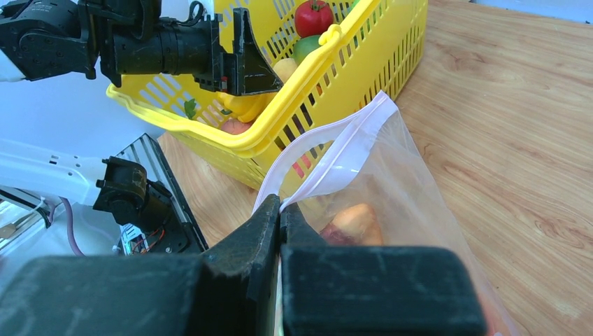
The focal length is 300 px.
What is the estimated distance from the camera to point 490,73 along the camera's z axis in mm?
495

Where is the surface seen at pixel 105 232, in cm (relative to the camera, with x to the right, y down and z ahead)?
(-39.5, 13.7, 62.3)

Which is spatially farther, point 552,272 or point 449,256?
point 552,272

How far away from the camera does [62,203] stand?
2.456ft

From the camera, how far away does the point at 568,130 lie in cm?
39.7

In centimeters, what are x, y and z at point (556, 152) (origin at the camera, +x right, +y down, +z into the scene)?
(34.3, -1.9, 38.7)

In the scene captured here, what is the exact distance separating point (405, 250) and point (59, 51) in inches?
14.94

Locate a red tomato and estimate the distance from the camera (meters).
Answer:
(313, 17), 0.571 meters

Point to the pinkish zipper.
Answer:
[336, 157]

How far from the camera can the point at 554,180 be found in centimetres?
36.9

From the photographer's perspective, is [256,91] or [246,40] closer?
[246,40]

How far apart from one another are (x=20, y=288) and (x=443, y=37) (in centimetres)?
69.3

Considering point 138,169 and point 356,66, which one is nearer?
point 356,66

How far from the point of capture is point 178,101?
50.0cm

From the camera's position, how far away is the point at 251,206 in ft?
1.714

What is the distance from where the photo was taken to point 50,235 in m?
0.690

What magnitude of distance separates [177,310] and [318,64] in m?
0.279

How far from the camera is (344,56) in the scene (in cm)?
32.5

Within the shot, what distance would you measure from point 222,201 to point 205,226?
53mm
